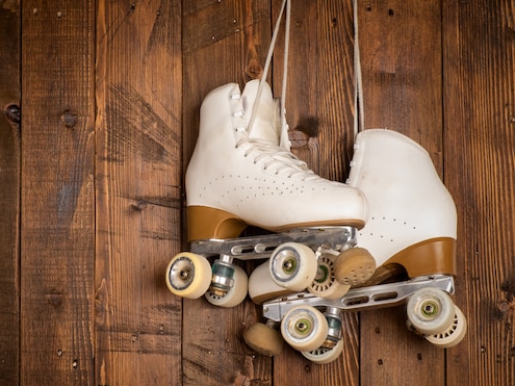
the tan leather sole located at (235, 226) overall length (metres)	0.24
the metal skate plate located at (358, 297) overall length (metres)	0.25
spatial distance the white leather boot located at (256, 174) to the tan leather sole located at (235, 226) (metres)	0.09
